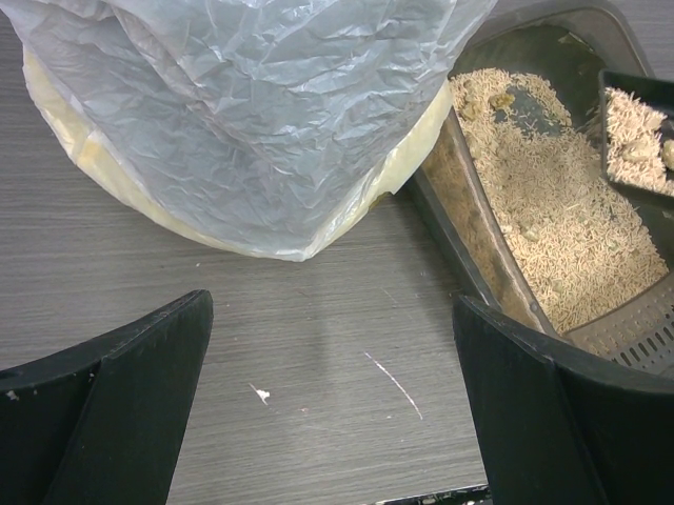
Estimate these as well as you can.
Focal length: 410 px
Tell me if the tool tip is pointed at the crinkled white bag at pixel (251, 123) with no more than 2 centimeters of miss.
no
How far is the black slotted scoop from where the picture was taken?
31.4 centimeters
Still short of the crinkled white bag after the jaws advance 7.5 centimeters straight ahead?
no
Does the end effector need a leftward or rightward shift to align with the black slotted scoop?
right
